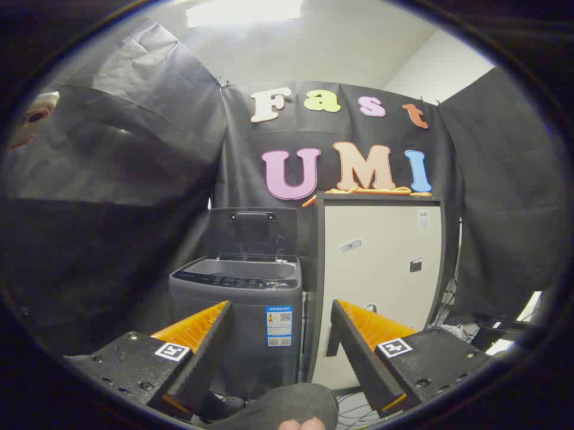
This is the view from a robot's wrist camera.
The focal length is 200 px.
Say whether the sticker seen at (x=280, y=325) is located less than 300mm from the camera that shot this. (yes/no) No.
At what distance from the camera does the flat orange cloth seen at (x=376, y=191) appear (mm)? The camera is separated from the flat orange cloth seen at (x=376, y=191) by 443mm.
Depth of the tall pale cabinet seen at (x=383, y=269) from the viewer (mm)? The depth of the tall pale cabinet seen at (x=383, y=269) is 432mm.
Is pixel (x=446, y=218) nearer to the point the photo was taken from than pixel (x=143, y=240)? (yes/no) No.
